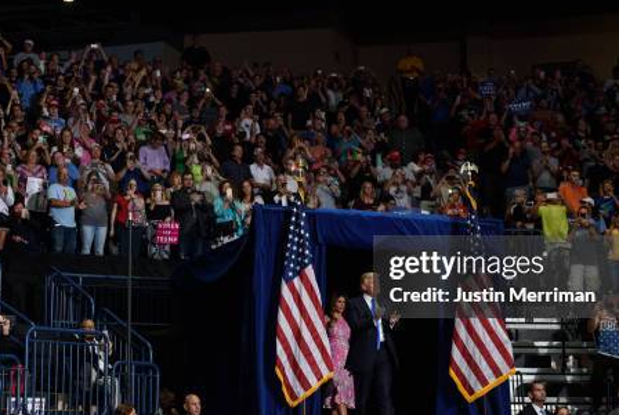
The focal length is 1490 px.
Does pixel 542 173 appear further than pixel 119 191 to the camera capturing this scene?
Yes

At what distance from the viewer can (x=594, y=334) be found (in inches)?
812

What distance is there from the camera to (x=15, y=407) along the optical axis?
640 inches

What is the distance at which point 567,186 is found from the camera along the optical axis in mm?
24831

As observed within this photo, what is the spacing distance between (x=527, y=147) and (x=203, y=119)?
5846 mm

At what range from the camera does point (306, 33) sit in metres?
34.9

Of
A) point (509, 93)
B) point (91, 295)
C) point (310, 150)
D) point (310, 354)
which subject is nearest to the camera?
point (310, 354)

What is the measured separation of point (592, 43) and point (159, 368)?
19.6 meters

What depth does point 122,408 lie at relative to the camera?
52.2ft

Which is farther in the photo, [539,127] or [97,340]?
[539,127]

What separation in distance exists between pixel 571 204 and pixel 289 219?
859 cm

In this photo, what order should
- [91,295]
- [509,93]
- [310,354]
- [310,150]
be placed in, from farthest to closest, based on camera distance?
1. [509,93]
2. [310,150]
3. [91,295]
4. [310,354]

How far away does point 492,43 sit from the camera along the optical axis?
1434 inches

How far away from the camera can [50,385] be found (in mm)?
17076

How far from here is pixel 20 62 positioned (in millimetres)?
25281

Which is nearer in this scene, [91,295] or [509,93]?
[91,295]

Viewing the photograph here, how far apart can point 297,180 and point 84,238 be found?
395cm

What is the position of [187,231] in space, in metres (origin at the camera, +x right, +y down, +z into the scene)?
(-1.82, 0.36, 22.18)

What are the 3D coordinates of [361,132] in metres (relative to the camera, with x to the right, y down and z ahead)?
(0.97, -1.42, 28.07)

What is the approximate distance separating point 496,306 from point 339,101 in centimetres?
1250

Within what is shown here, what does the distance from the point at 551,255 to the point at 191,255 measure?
17.4 ft

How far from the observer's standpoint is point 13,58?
89.0 feet

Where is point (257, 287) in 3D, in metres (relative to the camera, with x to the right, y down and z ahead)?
(-0.59, 0.91, 17.03)
